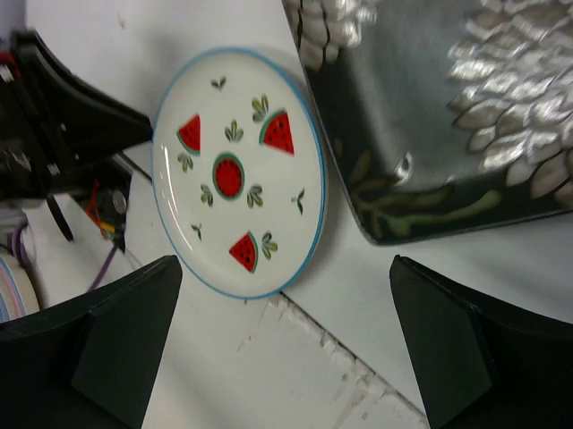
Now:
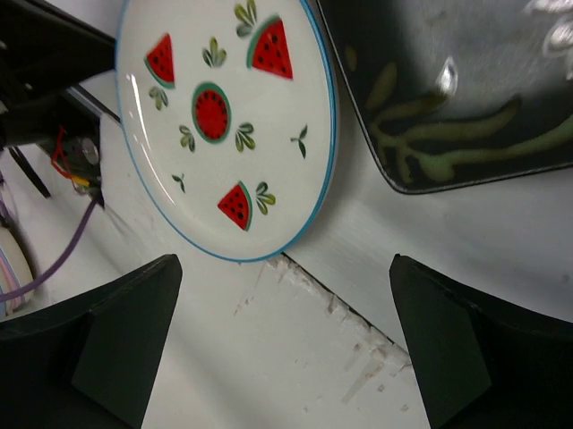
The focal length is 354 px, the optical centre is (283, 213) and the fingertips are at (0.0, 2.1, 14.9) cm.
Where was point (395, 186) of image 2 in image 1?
[370, 239]
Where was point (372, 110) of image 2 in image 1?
[353, 182]
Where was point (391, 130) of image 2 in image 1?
[367, 198]
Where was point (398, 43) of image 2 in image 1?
[372, 137]
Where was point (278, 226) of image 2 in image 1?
[279, 269]
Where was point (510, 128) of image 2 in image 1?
[448, 200]
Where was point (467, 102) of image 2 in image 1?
[419, 181]
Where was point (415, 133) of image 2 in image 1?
[384, 201]
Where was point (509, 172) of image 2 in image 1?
[448, 231]
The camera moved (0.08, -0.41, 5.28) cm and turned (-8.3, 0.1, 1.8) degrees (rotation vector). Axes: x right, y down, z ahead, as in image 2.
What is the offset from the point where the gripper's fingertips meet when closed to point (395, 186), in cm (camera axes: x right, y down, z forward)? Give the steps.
Match in image 1: (370, 239)
Lens distortion: small
With the camera's turn undone = (370, 239) rotated by (8.3, -0.1, -1.8) degrees = (369, 185)
Parallax in x = 369 - 395 = -26 px
Pixels from centre = 369 - 283 = 86 px
Depth = (focal length * move right - pixels from centre * move ahead) / parallax = (354 * 0.08 - 86 * 5.28) / (-26) = (28.32 - 454.08) / (-26) = -425.76 / (-26) = 16.4 cm
Right of the camera = (x - centre x) * depth / focal length = (395 - 283) * 16.4 / 354 = 5.2 cm
Down from the camera = (y - centre y) * depth / focal length = (186 - 213) * 16.4 / 354 = -1.3 cm
From the fingertips = (right, down, depth) - fingertips = (5.2, -1.3, 16.4) - (0.0, 2.1, 14.9) = (5.2, -3.4, 1.5) cm
If I closed now, would that point be between the fingertips? no
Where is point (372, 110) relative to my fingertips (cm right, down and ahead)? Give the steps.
Match in image 1: (353, 182)
Lens distortion: small
With the camera's turn undone = (353, 182) rotated by (8.3, -0.1, -1.8) degrees = (352, 127)
Parallax in x = 352 - 372 = -20 px
Pixels from centre = 352 - 283 = 69 px
Depth = (focal length * move right - pixels from centre * move ahead) / parallax = (354 * 0.08 - 69 * 5.28) / (-20) = (28.32 - 364.32) / (-20) = -336 / (-20) = 16.8 cm
Right of the camera = (x - centre x) * depth / focal length = (372 - 283) * 16.8 / 354 = 4.2 cm
Down from the camera = (y - centre y) * depth / focal length = (110 - 213) * 16.8 / 354 = -4.9 cm
From the fingertips = (right, down, depth) - fingertips = (4.2, -4.9, 16.8) - (0.0, 2.1, 14.9) = (4.2, -7.0, 1.9) cm
If I closed now, would that point be between the fingertips? no
